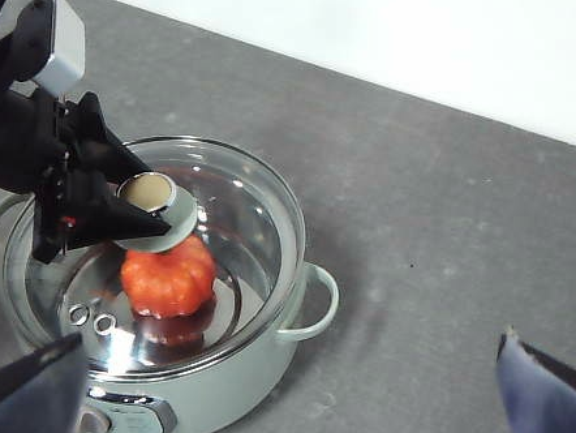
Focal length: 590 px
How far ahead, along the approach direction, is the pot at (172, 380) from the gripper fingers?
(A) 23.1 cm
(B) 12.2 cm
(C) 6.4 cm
A
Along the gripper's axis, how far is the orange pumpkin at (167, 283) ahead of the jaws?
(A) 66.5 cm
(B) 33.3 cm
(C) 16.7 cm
B
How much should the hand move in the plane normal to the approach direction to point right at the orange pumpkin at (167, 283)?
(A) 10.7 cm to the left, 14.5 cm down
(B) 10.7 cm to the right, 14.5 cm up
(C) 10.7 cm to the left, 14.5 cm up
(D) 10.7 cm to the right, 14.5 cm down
A
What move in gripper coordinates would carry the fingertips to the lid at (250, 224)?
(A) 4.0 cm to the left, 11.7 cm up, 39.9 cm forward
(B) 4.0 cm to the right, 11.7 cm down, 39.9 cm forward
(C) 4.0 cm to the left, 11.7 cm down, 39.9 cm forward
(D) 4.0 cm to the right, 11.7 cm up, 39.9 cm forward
C
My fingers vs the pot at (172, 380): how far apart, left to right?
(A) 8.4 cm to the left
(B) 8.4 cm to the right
A
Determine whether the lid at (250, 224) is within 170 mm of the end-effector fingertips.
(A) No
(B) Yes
A
